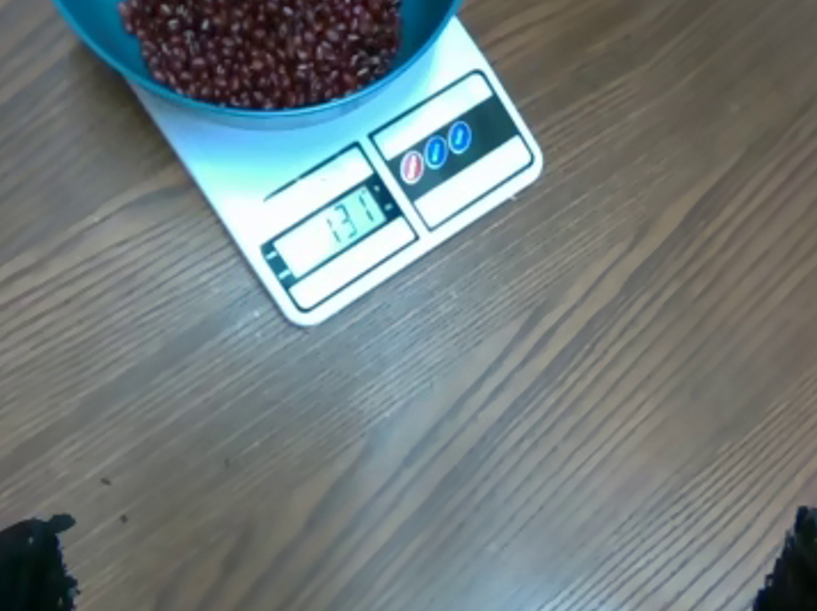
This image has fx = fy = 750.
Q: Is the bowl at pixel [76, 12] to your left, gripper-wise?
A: yes
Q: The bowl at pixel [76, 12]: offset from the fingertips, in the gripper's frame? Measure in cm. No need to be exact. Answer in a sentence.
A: Measured from the fingertips in the gripper's own frame, the bowl at pixel [76, 12] lies 13cm left, 5cm up and 22cm forward.
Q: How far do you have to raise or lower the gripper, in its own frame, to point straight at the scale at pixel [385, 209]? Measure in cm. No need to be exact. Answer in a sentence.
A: The up/down offset of the scale at pixel [385, 209] from the tool axis, in gripper coordinates, is 5cm down.
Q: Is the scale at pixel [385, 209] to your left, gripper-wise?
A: yes
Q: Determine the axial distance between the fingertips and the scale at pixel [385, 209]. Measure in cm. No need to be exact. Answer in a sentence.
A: The approach depth from the fingertips to the scale at pixel [385, 209] is about 27cm.
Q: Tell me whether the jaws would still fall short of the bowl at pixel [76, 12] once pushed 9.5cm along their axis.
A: yes
